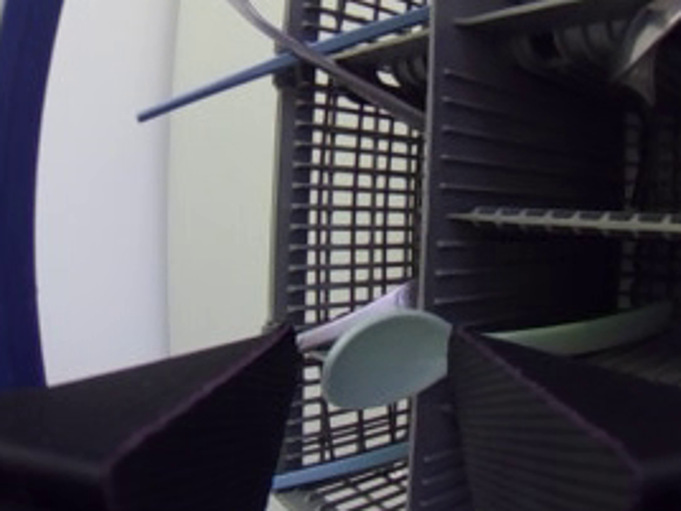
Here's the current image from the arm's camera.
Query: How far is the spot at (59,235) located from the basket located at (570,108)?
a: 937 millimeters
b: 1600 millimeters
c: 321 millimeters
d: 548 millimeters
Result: d: 548 millimeters
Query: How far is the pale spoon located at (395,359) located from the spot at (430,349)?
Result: 10 millimeters
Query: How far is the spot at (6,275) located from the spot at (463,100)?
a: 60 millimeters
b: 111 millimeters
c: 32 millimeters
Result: b: 111 millimeters
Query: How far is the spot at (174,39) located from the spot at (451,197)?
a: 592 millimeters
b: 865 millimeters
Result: a: 592 millimeters
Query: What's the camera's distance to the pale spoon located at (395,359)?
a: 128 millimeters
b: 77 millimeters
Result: a: 128 millimeters
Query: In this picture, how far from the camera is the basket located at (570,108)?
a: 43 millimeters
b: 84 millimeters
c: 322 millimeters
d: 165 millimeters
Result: d: 165 millimeters
